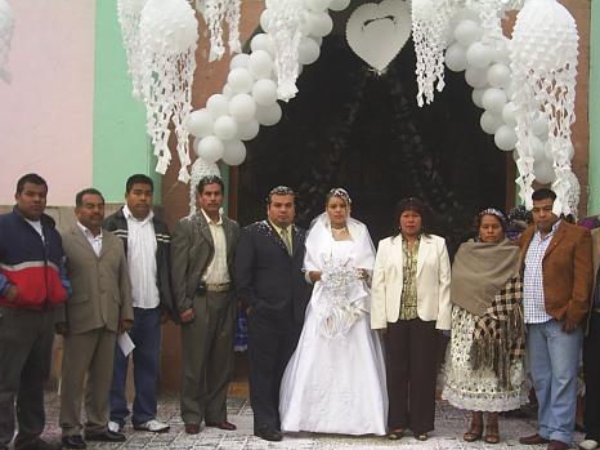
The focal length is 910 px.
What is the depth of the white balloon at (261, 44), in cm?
710.5
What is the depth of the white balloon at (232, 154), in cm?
743.0
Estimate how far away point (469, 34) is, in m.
7.08
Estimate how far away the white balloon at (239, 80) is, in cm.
713.3
